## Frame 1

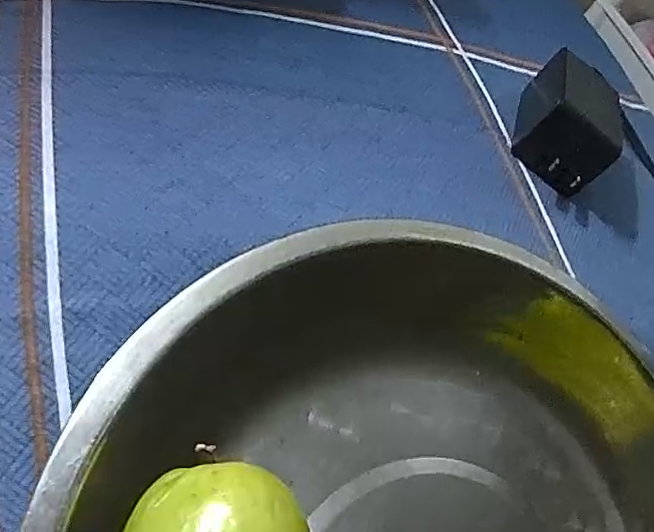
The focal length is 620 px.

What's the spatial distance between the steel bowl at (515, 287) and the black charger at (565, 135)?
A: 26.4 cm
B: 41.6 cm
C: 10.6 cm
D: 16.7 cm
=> C: 10.6 cm
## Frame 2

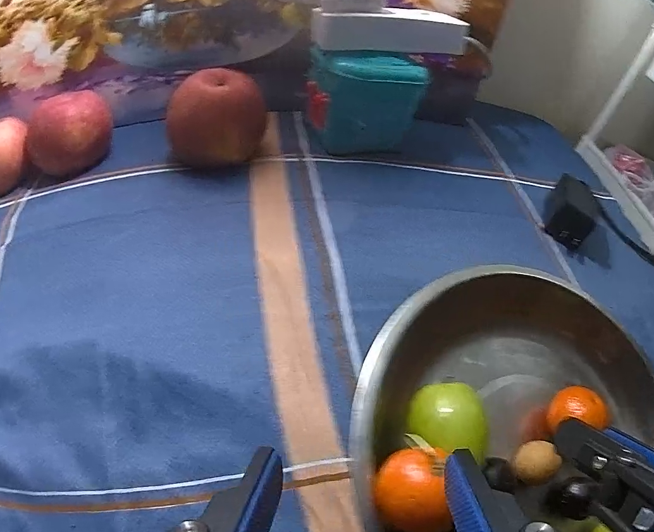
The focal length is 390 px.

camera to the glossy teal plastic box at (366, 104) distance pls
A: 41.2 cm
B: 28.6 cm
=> B: 28.6 cm
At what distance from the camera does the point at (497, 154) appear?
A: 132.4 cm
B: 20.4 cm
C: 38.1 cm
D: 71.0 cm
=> C: 38.1 cm
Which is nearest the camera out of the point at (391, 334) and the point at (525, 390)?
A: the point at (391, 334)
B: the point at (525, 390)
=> A: the point at (391, 334)
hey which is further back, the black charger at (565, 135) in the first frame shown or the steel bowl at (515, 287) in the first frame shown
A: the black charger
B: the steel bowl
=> A: the black charger
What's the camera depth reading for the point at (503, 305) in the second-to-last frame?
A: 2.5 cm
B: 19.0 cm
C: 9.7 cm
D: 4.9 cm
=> B: 19.0 cm
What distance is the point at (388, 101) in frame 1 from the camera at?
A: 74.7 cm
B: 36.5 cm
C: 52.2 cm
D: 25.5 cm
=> D: 25.5 cm
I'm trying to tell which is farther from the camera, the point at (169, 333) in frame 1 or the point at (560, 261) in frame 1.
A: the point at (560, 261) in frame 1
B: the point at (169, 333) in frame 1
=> A: the point at (560, 261) in frame 1
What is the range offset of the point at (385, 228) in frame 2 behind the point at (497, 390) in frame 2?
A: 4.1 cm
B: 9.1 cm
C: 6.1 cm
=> C: 6.1 cm
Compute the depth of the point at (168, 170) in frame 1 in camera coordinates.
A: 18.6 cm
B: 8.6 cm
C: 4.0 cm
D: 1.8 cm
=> A: 18.6 cm
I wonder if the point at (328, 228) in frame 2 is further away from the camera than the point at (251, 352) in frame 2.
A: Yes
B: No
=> A: Yes
